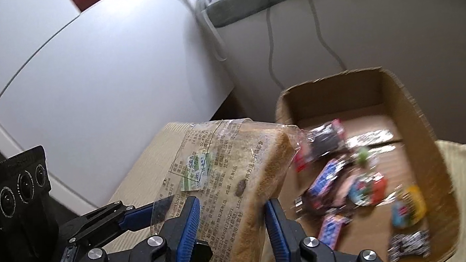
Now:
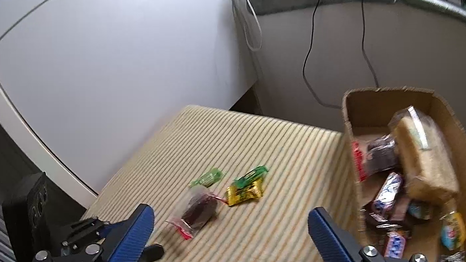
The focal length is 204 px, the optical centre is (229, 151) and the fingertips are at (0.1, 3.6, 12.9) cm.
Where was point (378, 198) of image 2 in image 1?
[312, 186]
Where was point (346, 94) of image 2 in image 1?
[283, 93]
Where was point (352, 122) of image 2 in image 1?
[295, 116]
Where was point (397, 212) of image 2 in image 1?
[337, 197]
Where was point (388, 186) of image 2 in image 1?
[325, 173]
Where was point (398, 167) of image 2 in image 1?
[339, 152]
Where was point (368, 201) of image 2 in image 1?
[304, 190]
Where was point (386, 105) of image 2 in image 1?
[330, 92]
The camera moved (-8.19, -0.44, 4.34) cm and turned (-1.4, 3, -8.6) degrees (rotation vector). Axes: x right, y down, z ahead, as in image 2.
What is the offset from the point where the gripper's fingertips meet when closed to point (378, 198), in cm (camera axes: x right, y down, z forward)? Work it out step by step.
Match in image 1: (312, 186)
Lens distortion: too large to triangulate
Depth ≈ 16.5 cm
Right of the camera ≈ 15.4 cm
Down from the camera ≈ 4.8 cm
Offset = (right, down, depth) − fingertips = (15.4, 4.8, 16.5) − (0.1, 3.6, 12.9) = (15.3, 1.2, 3.6) cm
Between the fingers? no
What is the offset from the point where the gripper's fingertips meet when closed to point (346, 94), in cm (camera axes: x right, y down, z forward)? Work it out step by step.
Match in image 1: (283, 93)
Lens distortion: too large to triangulate
Depth ≈ 23.0 cm
Right of the camera ≈ 15.4 cm
Down from the camera ≈ -7.5 cm
Offset = (right, down, depth) − fingertips = (15.4, -7.5, 23.0) − (0.1, 3.6, 12.9) = (15.3, -11.1, 10.1) cm
Between the fingers? no
